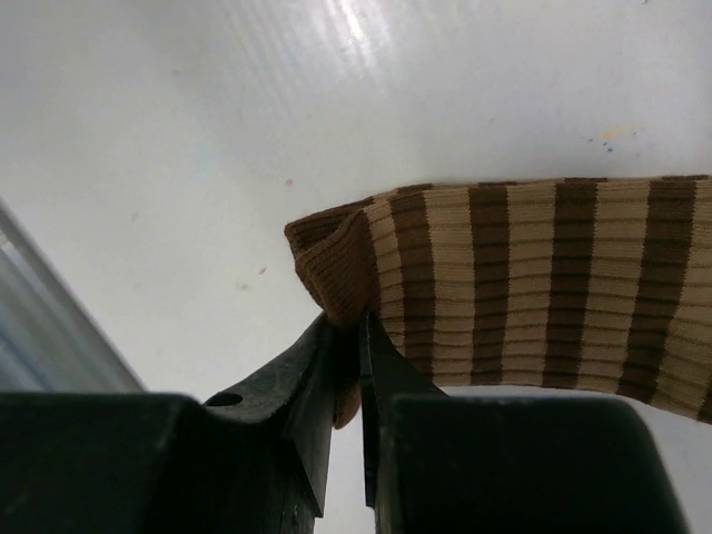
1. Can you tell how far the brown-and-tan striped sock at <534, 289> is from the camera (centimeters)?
13.9 cm
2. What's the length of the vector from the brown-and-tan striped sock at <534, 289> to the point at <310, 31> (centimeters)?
10.7 cm
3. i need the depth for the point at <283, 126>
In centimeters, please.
15.2 cm
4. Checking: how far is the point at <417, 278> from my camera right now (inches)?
5.7 in
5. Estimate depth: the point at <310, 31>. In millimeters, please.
135 mm
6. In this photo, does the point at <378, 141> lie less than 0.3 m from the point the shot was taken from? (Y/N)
Y
